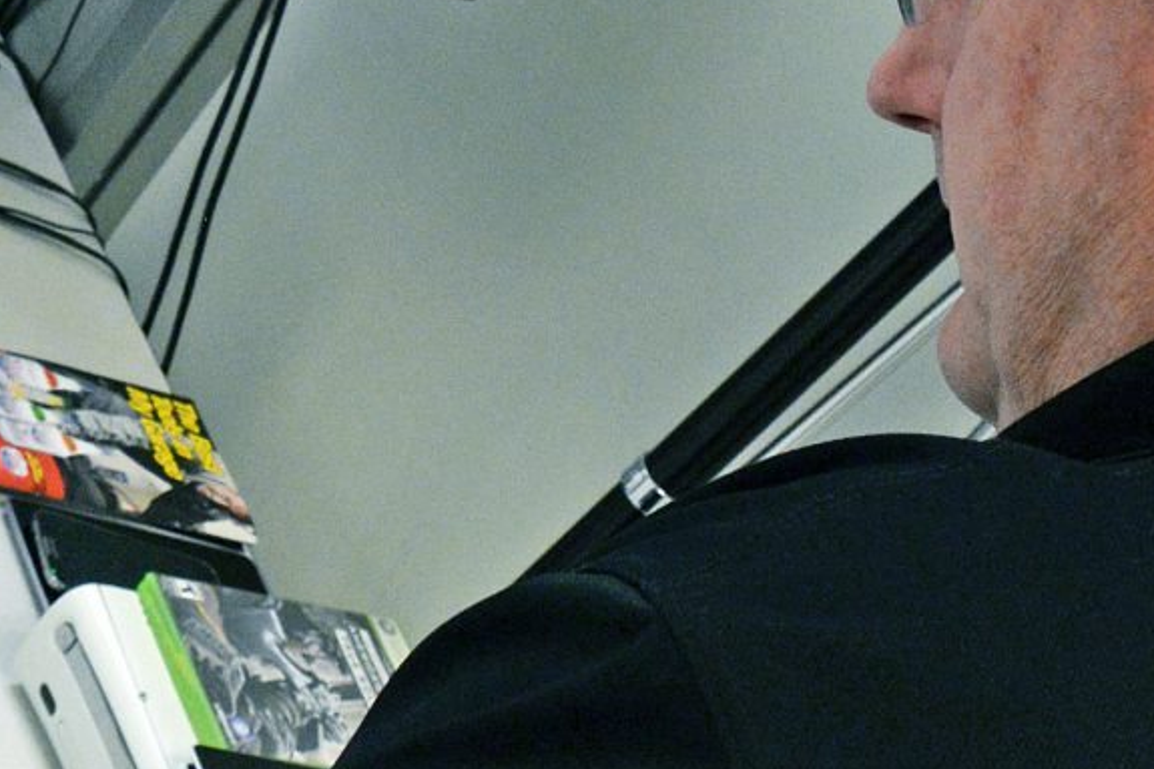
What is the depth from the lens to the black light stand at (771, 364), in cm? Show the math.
Edges: (530, 577), (939, 194)
True size across the line of sight ≈ 37.1 cm
Size in the image = √((939 − 530)² + (577 − 194)²) = 560 px
Focal length ≈ 2510 px
Depth = focal length × true size ÷ size in the image = 2510 × 37.1 ÷ 560 = 166.3 cm
